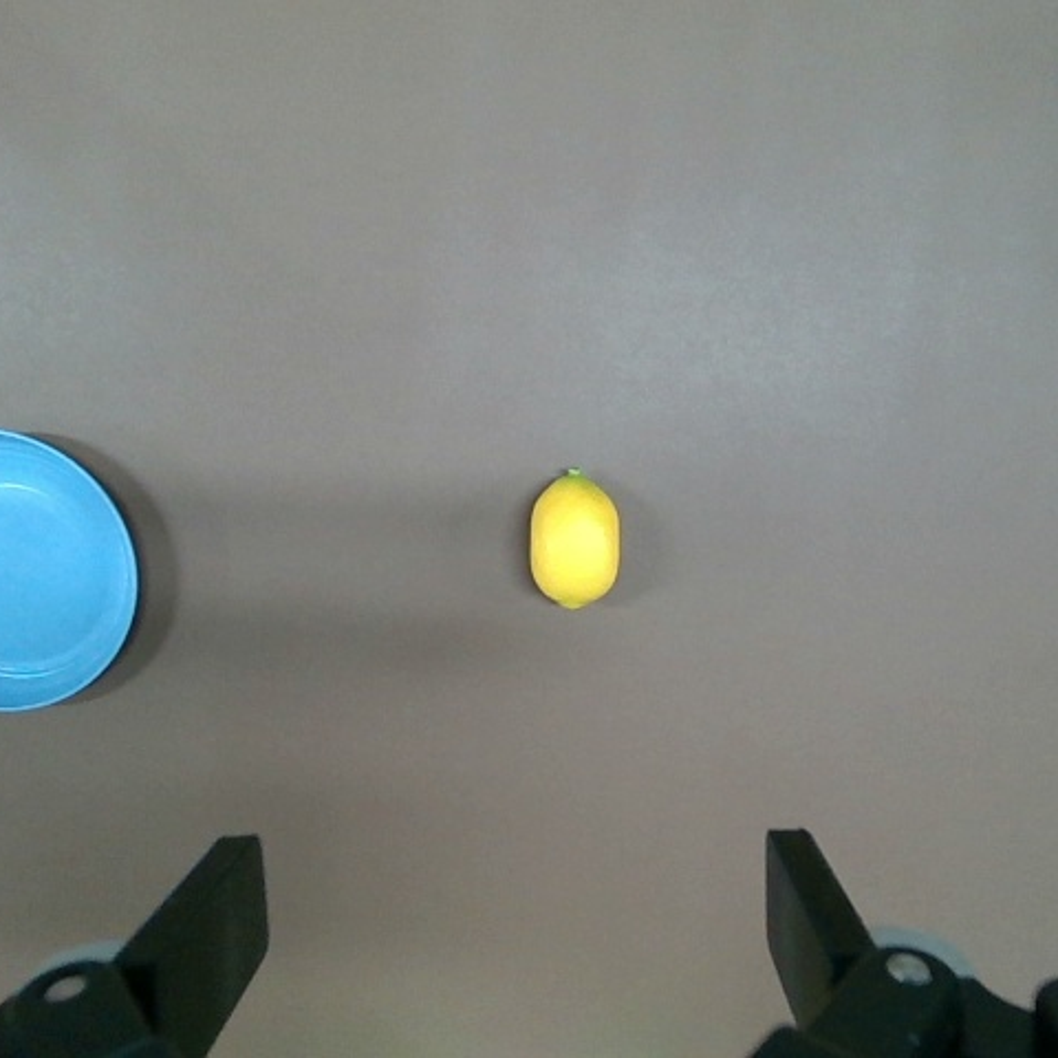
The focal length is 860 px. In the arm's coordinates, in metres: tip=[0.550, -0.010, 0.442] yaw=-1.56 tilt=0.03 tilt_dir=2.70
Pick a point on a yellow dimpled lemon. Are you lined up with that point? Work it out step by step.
Yellow dimpled lemon: pixel (576, 516)
Going straight down, the gripper lands at: (559, 539)
Error right in the image ≈ 0.011 m
Error up in the image ≈ 0.014 m
Image right, in the arm's axes = (cos(yaw), sin(yaw)) = (cos(-1.56), sin(-1.56)) = (0.011, -1.000)
Image up, in the arm's axes = (-sin(yaw), cos(yaw)) = (1.000, 0.011)
Move = error right × image right + error up × image up = 0.011 × (0.011, -1.000) + 0.014 × (1.000, 0.011) = (0.014, -0.011) m
Goal = tip + move = (0.550, -0.010) + (0.014, -0.011) = (0.564, -0.021) m
Distance to move = √(0.014² + (-0.011)²) = 0.018 m
Lined up (within 0.02 m)? 0.018 < 0.02, so yes
